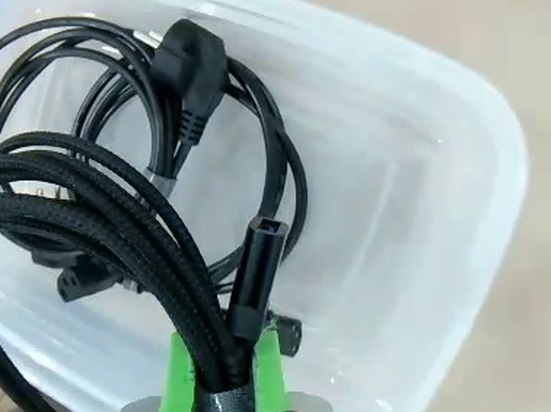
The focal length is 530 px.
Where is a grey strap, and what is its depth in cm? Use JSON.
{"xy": [226, 406], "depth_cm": 13.2}
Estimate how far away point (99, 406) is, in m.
0.254
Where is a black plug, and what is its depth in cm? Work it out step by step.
Position in the image: (188, 64)
Edge pixels: (152, 62), (220, 99)
Size in pixels = √((220 − 152)² + (99 − 62)²) = 77 px
Actual size ≈ 4.1 cm
Distance = focal length × actual size ÷ size in pixels = 530 × 4.1 ÷ 77 = 28.2 cm
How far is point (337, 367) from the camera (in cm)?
31.4
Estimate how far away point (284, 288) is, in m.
0.316
